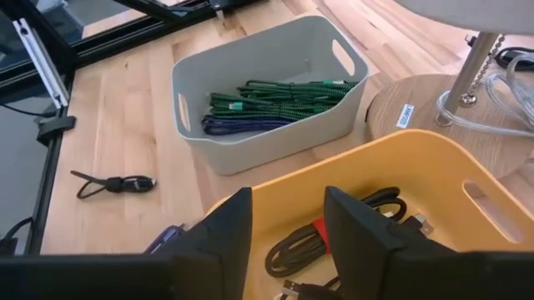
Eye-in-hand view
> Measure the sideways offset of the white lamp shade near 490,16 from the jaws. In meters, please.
Something like 0.090 m right.
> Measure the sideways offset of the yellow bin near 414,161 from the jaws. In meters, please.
Something like 0.113 m right.
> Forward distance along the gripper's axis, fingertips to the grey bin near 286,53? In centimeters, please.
Roughly 27.8 cm.
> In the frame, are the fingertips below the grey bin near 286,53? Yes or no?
Yes.
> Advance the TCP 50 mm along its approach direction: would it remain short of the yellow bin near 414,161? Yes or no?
yes
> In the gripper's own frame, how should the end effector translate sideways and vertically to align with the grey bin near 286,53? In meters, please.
Move 0.017 m right and 0.052 m up.
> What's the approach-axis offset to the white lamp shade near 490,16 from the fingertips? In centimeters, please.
3.7 cm from the fingertips.
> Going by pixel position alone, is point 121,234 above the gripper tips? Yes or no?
No.
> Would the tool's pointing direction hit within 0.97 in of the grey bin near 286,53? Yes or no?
no
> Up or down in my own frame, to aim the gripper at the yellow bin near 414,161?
Move down.
